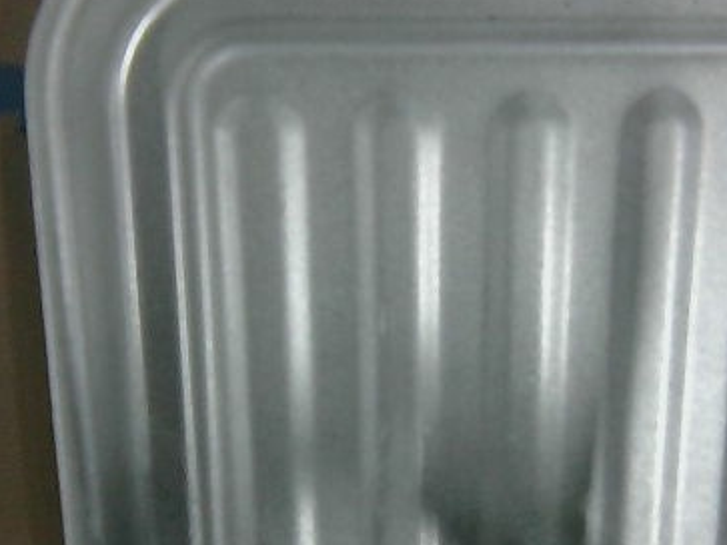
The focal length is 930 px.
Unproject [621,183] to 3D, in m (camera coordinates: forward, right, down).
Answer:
(0.147, 0.041, -0.014)

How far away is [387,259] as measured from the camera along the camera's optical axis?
148 millimetres

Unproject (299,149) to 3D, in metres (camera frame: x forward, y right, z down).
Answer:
(0.146, -0.010, -0.019)

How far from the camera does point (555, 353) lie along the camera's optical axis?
15.1 cm

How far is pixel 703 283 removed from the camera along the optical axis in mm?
150

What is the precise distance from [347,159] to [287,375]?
0.04 metres

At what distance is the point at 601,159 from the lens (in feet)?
0.48

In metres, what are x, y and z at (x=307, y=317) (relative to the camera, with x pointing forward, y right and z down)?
(0.150, -0.009, 0.007)

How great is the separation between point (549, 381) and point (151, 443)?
66 mm

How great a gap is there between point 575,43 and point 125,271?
0.08 meters

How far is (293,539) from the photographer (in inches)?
6.14

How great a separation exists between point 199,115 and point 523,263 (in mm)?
55

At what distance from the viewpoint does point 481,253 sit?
14.8cm

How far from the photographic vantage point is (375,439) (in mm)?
153

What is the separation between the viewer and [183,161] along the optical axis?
14.6 cm

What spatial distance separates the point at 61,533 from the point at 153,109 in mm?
72

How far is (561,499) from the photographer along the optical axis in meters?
0.15

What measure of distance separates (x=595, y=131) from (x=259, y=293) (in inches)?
2.31
